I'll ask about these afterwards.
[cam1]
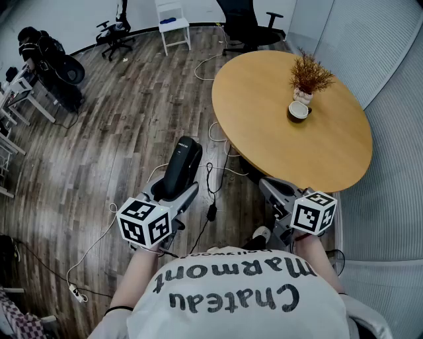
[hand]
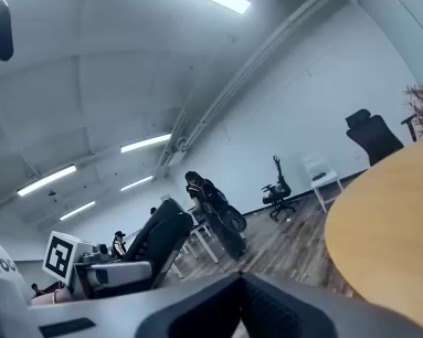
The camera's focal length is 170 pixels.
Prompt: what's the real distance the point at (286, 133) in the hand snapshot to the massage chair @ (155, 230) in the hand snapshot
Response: About 3.35 metres

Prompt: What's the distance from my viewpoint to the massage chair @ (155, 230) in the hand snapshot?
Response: About 0.24 metres

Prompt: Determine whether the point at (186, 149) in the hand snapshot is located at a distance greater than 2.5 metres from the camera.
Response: Yes

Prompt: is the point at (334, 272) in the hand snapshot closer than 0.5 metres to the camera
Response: No

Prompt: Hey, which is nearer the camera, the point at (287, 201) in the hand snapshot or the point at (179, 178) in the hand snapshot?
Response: The point at (287, 201) in the hand snapshot

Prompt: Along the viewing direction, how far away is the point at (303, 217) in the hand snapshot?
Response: About 2.26 metres

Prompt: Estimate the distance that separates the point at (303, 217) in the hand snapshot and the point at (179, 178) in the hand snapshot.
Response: About 4.82 metres

